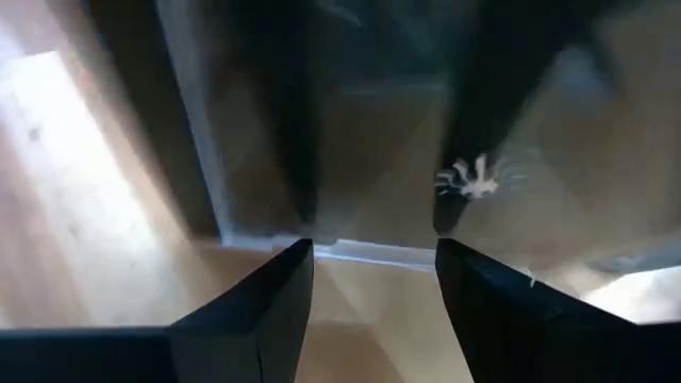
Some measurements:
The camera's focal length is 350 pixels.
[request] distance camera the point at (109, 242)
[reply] Approximately 0.113 meters.
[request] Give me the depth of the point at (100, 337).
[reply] Approximately 0.035 meters.
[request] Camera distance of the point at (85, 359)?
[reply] Approximately 0.036 meters.
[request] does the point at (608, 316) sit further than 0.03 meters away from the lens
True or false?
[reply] True.
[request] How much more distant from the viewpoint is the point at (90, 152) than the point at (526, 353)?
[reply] Approximately 0.065 meters.
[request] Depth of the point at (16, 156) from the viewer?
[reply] Approximately 0.120 meters.
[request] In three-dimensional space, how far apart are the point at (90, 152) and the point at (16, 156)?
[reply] Approximately 0.022 meters.
